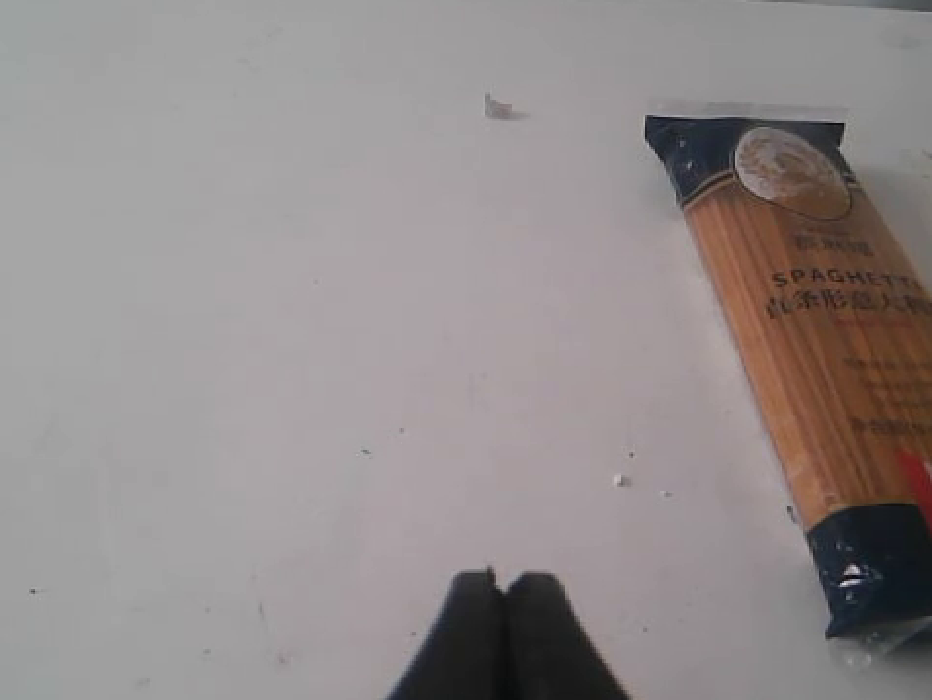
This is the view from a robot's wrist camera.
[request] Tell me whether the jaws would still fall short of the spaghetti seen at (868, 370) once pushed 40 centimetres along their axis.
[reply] Nope
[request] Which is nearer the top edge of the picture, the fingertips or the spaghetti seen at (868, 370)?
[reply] The spaghetti seen at (868, 370)
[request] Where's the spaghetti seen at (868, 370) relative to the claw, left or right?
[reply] Right
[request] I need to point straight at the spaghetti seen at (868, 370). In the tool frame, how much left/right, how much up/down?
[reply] 13.8 centimetres to the right, then 4.9 centimetres down
